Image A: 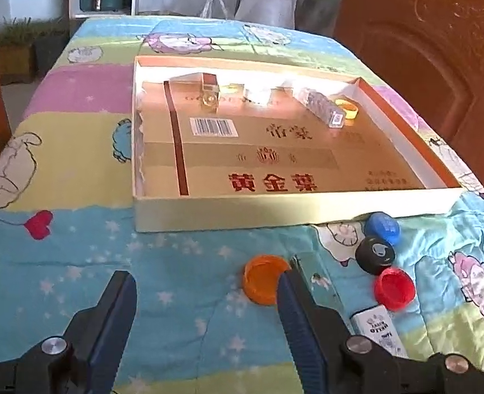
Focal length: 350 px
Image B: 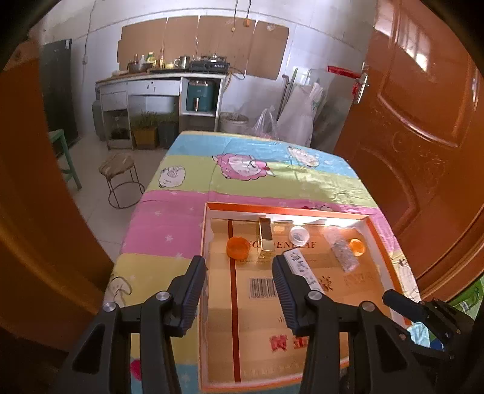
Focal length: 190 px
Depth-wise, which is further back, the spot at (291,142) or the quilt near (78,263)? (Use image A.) The spot at (291,142)
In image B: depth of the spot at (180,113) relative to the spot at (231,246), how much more Roughly 115.3cm
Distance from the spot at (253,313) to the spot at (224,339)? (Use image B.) Roughly 4.2cm
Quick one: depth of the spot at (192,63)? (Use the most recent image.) Roughly 104.4cm
